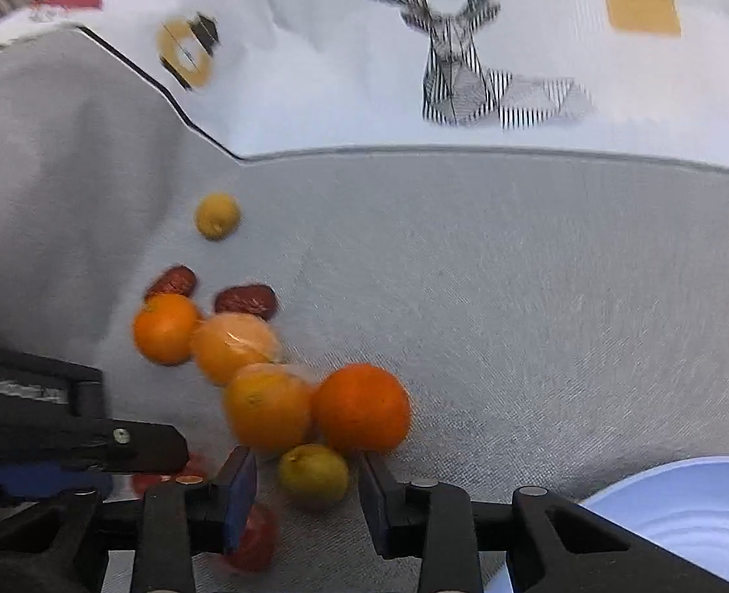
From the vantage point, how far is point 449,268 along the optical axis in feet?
0.806

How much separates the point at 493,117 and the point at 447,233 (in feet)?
0.377

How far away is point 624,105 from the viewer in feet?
0.970

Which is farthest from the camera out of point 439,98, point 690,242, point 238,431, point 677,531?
point 439,98

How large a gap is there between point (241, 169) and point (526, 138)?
0.656 feet

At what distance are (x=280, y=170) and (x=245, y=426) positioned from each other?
207 millimetres

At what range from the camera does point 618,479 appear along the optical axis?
162 millimetres

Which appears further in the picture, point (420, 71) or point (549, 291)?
point (420, 71)

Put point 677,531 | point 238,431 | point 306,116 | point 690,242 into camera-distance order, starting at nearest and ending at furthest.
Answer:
point 677,531 < point 238,431 < point 690,242 < point 306,116

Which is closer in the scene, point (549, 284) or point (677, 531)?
point (677, 531)

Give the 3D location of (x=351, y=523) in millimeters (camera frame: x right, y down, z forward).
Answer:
(-4, 87, 175)

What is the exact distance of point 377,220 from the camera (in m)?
0.279

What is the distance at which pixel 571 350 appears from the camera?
20.2 centimetres

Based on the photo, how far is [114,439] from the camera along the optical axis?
0.447 ft

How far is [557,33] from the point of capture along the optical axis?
1.034 ft

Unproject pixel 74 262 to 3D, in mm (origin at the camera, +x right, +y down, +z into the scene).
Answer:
(-166, -23, 249)

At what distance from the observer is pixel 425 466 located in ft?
0.606

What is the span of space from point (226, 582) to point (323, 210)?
8.34 inches

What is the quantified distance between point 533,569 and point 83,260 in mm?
277

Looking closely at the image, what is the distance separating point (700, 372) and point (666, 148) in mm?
164

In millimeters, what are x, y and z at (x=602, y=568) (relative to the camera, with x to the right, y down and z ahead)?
(37, 39, 59)

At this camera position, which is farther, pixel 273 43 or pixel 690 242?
pixel 273 43

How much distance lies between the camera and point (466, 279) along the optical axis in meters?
0.239
